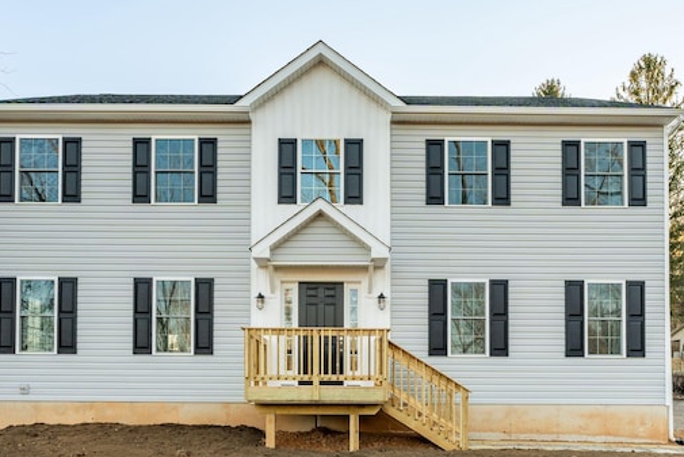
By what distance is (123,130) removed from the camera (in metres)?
15.9

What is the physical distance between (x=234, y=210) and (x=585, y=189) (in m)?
6.50

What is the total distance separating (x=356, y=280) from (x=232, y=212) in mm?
2603

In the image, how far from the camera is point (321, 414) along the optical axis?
13.8m

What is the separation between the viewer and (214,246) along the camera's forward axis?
15702mm

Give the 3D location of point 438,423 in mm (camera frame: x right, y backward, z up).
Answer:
(1564, -14002, -3173)

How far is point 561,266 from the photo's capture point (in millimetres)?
15930

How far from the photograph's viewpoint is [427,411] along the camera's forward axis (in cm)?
1395

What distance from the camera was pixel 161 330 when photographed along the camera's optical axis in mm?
15569

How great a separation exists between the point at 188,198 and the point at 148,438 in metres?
4.40

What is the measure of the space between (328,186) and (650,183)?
600 cm

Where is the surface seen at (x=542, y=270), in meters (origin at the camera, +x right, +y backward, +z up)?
(3.68, -15.91, -0.77)

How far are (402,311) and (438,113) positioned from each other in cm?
366

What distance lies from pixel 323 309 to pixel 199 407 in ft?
9.29

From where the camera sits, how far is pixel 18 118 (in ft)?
51.8

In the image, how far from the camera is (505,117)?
52.3 feet

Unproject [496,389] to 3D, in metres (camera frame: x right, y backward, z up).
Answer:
(2.79, -15.61, -2.92)

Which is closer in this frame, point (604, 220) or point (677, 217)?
point (604, 220)

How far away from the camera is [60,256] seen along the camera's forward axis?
617 inches

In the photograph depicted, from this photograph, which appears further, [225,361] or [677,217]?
[677,217]
